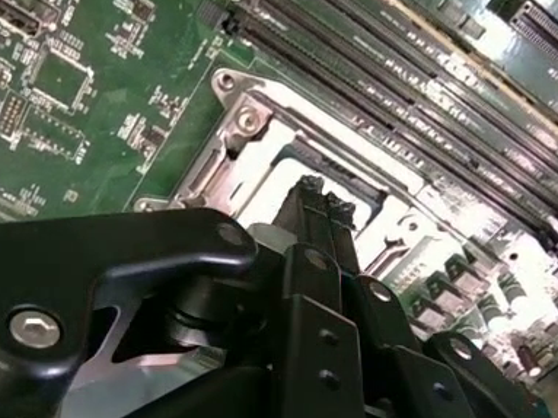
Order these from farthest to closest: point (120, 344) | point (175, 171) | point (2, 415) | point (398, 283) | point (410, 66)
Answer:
point (398, 283) → point (175, 171) → point (410, 66) → point (120, 344) → point (2, 415)

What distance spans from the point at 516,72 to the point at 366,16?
5.2 cm

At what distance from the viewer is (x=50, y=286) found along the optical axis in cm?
7.8

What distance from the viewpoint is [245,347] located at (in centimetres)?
10.4

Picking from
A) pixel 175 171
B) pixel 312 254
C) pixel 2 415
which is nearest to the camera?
pixel 2 415

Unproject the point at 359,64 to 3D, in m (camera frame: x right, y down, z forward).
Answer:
(0.025, -0.044, 0.184)

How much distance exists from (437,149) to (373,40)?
0.140 feet

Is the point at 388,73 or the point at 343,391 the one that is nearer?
the point at 343,391

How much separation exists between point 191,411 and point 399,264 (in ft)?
0.526

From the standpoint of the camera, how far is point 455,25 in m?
0.181

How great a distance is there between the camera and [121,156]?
0.666ft

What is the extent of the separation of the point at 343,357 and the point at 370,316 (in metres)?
0.025

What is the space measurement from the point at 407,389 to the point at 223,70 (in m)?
0.128

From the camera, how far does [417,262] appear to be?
0.730ft

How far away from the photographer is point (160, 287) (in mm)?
100

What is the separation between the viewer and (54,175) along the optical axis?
0.678ft

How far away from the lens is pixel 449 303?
0.736 ft

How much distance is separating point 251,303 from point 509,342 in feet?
0.561

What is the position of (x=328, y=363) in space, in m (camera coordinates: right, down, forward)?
(0.007, 0.023, 0.084)

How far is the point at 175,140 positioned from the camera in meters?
0.200

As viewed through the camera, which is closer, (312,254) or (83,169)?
(312,254)

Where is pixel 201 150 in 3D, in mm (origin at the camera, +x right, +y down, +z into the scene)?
(-26, -19, 198)

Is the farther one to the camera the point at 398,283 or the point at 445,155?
the point at 398,283
